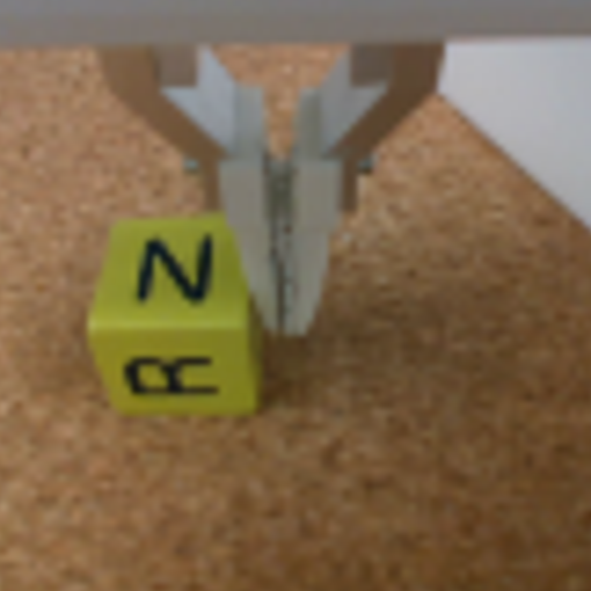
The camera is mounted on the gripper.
I'm trying to tell which is farther from the camera, the spot at [543, 543] or the spot at [251, 295].
the spot at [251, 295]
Point to the yellow block.
[171, 310]
How far is the spot at [40, 463] from me, looking through this camera?
around 17.9 centimeters
Give the pixel coordinates of the cork board.
[434, 477]
